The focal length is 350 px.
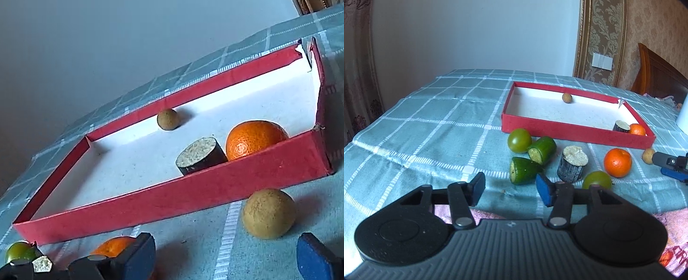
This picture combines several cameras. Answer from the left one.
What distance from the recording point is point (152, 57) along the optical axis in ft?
3.12

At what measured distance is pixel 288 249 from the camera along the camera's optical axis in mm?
171

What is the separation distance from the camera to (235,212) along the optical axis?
0.23 meters

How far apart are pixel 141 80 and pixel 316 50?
71.3 cm

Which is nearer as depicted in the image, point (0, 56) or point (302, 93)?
point (302, 93)

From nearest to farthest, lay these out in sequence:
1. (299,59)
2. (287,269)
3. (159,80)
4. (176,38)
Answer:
(287,269) < (299,59) < (159,80) < (176,38)

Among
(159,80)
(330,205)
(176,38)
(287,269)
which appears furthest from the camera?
(176,38)

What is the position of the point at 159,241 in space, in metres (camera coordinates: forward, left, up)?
(0.244, 0.010, -0.072)

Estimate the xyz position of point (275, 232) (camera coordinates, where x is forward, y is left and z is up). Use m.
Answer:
(0.175, -0.054, -0.048)

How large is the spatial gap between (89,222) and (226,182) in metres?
0.13

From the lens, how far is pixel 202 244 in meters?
0.21

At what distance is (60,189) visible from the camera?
1.345ft

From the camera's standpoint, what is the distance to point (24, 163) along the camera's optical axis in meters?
1.12

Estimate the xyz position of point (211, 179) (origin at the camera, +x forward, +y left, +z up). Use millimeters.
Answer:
(225, -25, -26)

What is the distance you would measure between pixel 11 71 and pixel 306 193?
1.02 m

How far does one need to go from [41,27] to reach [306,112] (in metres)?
0.88

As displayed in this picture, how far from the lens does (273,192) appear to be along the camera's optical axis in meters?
0.18

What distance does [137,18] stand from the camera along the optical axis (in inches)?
35.97

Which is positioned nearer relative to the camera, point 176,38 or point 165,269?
point 165,269

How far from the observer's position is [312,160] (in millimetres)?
200

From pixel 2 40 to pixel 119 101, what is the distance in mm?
500

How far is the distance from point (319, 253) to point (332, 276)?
0.046 feet

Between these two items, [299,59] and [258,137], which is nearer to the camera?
[258,137]
